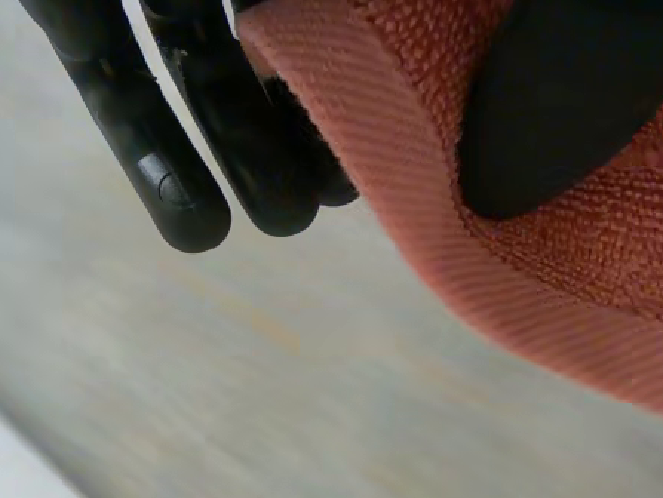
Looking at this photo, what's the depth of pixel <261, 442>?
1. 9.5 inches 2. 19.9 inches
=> 2.
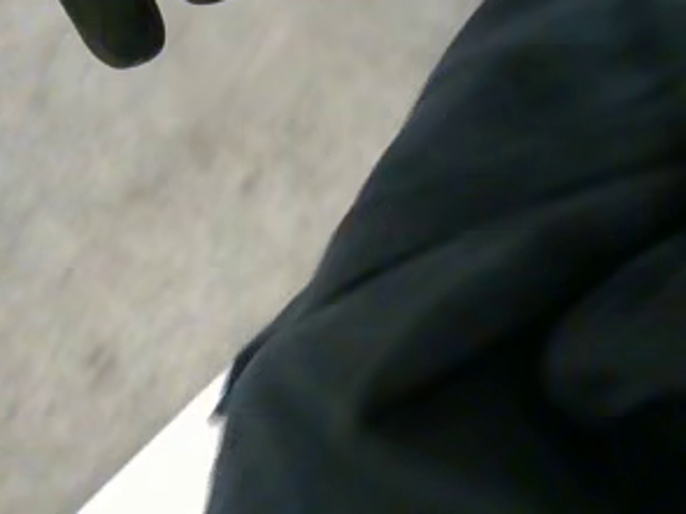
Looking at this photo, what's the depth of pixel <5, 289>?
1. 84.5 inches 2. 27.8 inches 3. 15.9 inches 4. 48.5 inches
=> 2.
